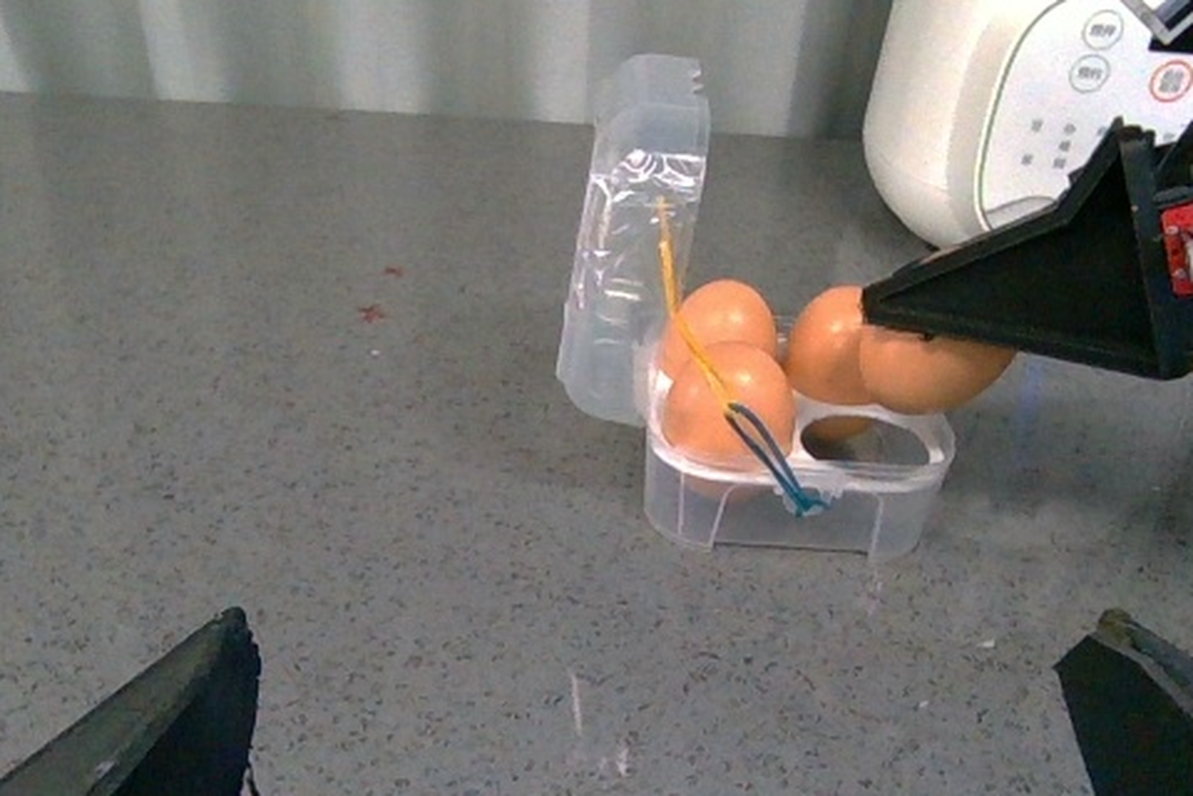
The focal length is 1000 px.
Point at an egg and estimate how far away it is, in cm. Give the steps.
Location: (918, 374)
Endpoints: (862, 366), (990, 384)
Apparent span = √((990 - 862)² + (384 - 366)²) = 129 px
Physical span ≈ 3.8 cm
Distance = focal length · physical span / apparent span = 1000 · 3.8 / 129 = 29.5 cm
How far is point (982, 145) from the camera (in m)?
0.474
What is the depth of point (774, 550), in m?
0.324
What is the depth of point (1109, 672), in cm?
9.4
